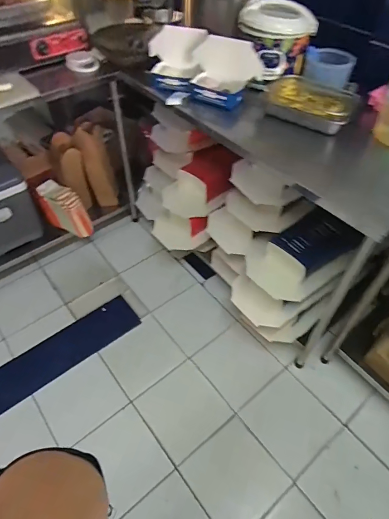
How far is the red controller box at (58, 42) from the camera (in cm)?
143.4
